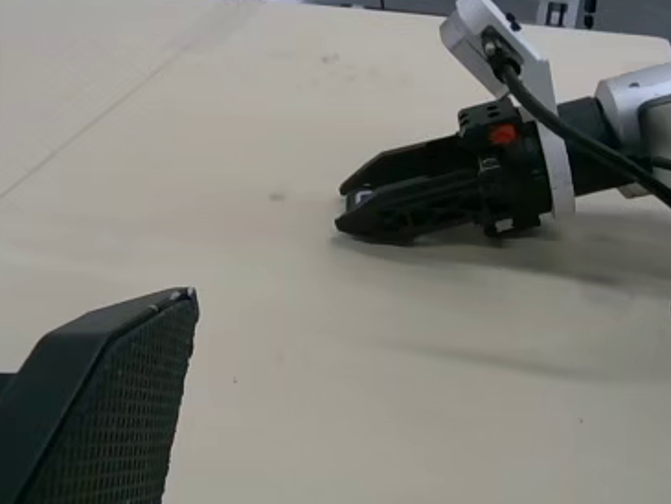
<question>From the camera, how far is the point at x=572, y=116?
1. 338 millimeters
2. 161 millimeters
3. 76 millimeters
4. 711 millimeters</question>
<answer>1.</answer>
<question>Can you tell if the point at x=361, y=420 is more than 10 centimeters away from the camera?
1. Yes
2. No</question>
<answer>1.</answer>
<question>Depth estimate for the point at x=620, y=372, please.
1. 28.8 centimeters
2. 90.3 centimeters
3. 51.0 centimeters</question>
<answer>1.</answer>
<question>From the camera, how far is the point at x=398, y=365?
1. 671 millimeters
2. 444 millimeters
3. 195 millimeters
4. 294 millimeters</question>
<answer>4.</answer>
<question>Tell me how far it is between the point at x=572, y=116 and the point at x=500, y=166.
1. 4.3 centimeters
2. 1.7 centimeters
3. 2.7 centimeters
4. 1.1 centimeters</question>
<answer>1.</answer>
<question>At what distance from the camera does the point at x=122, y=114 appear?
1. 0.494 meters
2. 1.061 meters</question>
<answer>1.</answer>
